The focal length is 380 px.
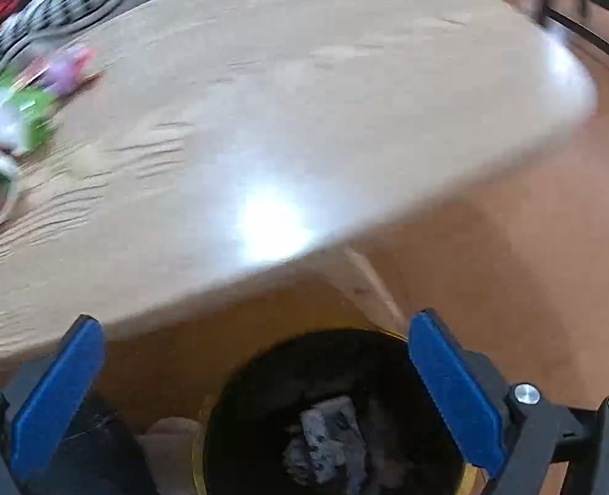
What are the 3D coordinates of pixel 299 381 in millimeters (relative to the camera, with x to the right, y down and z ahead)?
(-3, 158, 428)

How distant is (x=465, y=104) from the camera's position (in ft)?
0.680

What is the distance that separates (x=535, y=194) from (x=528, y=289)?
21.4cm

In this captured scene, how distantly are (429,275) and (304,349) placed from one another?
0.331m

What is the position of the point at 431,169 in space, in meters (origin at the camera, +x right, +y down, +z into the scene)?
(0.067, -0.039, 0.187)

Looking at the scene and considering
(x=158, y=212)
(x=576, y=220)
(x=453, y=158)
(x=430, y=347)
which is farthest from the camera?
(x=576, y=220)

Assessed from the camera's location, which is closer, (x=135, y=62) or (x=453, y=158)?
(x=453, y=158)

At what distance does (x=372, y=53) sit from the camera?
10.00 inches

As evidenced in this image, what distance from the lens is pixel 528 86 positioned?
0.206m

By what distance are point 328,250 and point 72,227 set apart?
17.1cm

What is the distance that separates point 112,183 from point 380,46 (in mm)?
226

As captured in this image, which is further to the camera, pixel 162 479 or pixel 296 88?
pixel 162 479

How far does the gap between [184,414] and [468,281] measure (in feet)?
1.733

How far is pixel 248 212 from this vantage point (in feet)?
0.640

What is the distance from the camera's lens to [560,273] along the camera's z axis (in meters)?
0.570

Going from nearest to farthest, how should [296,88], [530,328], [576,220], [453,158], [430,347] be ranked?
1. [430,347]
2. [453,158]
3. [296,88]
4. [530,328]
5. [576,220]

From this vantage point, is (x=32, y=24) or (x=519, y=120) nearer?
(x=519, y=120)

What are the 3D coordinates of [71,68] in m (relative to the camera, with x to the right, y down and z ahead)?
(-0.248, -0.191, 0.315)

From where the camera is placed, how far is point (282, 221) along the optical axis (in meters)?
0.188

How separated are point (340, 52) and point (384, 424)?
1.427 ft

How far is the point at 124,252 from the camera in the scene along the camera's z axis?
0.647 ft

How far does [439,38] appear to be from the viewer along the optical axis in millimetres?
252

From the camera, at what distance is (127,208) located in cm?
21.6
